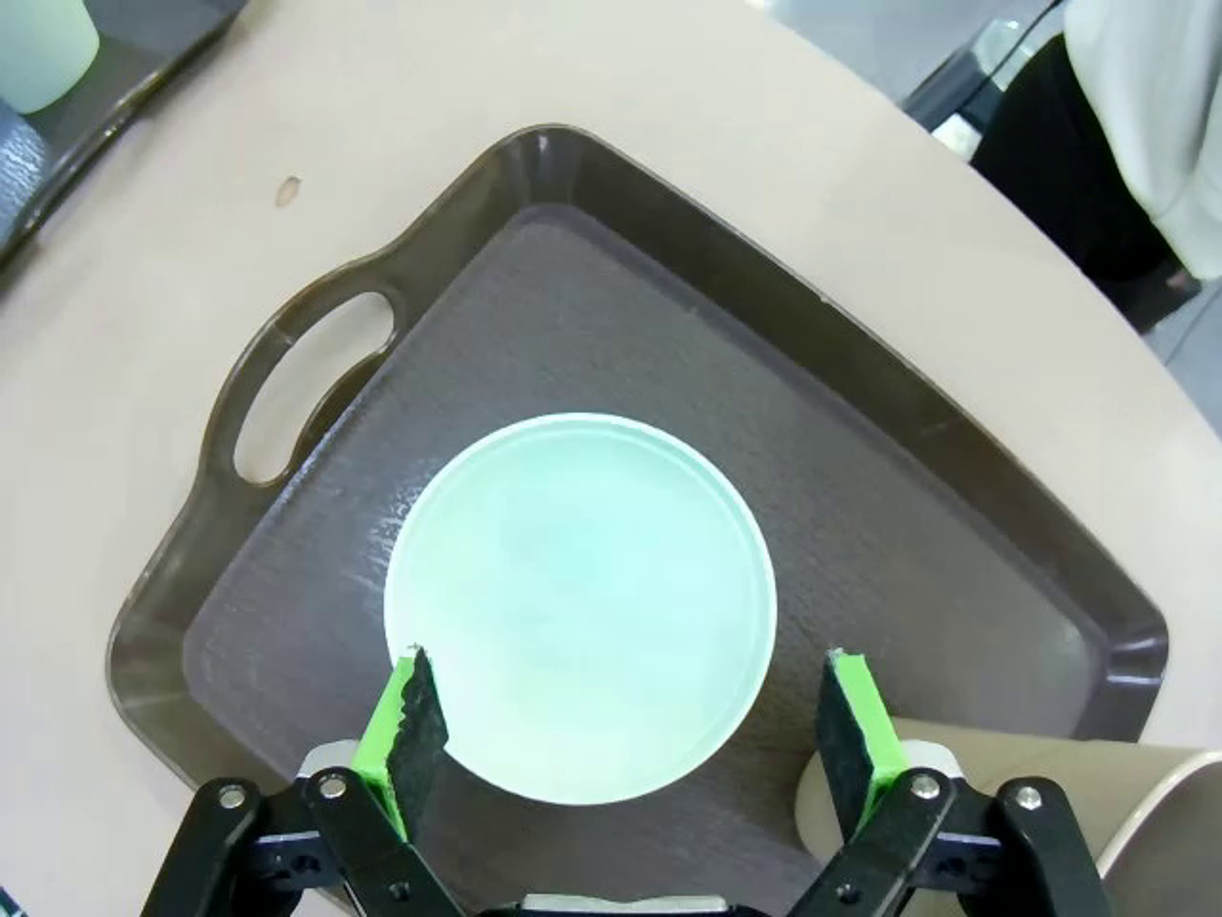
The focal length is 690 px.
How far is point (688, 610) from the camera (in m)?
0.198
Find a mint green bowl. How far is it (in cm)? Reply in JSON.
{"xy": [583, 583], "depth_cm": 19.9}
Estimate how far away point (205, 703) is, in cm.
21.8
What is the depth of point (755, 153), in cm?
28.8
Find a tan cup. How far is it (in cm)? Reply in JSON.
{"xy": [1148, 803], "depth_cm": 9.7}
